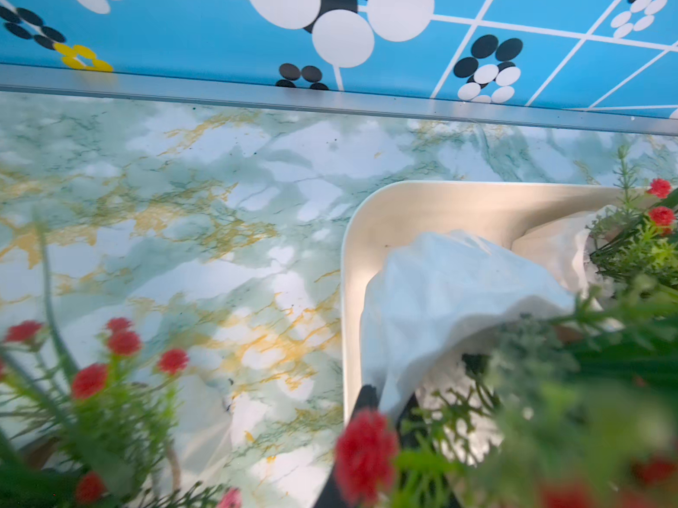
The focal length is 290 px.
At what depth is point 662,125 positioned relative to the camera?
1.006 feet

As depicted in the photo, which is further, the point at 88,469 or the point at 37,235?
the point at 37,235

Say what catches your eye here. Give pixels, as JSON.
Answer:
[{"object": "potted gypsophila", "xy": [445, 298]}]

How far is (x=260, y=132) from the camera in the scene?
0.275 metres

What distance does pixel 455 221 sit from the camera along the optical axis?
0.239m

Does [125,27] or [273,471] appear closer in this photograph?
[273,471]

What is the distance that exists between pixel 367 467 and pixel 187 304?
220 mm

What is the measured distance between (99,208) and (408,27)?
0.960 feet

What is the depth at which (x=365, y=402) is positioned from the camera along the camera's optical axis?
0.086 meters

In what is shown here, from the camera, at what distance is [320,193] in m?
0.266

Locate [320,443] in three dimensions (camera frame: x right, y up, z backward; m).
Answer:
(-0.012, -0.134, -0.232)

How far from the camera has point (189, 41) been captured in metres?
0.270

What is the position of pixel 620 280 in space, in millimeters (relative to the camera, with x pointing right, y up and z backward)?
(188, -17, -170)

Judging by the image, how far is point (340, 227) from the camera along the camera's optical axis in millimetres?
261

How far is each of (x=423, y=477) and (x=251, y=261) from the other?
0.216 m

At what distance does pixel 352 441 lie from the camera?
7.0cm

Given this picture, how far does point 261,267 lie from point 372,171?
12.8 cm
